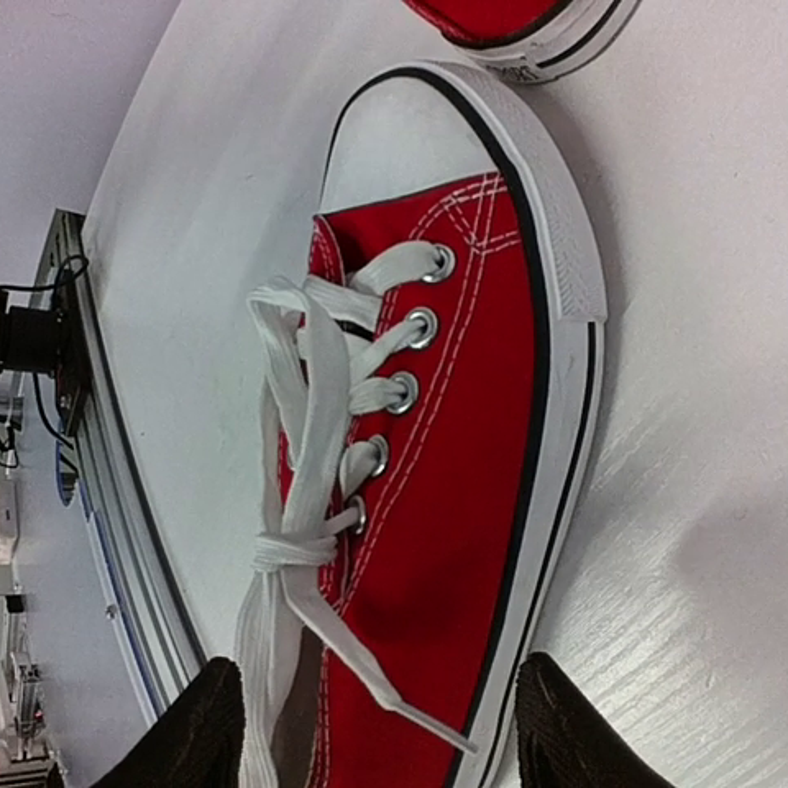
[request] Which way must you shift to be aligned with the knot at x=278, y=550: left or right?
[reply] left
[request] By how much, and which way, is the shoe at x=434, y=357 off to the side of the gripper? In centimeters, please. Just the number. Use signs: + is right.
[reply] 1.0
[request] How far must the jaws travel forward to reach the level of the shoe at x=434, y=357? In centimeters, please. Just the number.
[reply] 5.6
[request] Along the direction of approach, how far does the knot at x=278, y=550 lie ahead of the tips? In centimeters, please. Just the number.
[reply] 3.3
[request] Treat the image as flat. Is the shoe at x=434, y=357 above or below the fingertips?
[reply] above
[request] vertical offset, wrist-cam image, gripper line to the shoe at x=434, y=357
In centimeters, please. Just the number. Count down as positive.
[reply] -3.9
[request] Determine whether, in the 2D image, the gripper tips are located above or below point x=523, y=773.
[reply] above
